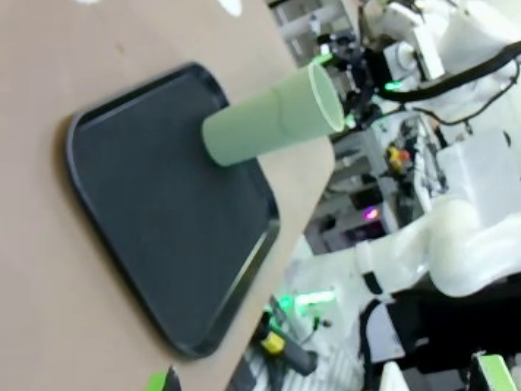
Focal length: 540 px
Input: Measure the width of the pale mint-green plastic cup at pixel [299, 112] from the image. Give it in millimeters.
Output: 67 mm
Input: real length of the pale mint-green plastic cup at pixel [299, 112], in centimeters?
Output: 17.2 cm
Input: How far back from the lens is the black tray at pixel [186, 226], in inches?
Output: 22.2 in
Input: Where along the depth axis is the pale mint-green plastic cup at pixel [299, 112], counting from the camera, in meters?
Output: 0.595 m
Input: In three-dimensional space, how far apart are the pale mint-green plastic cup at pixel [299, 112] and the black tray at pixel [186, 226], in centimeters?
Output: 17.7 cm
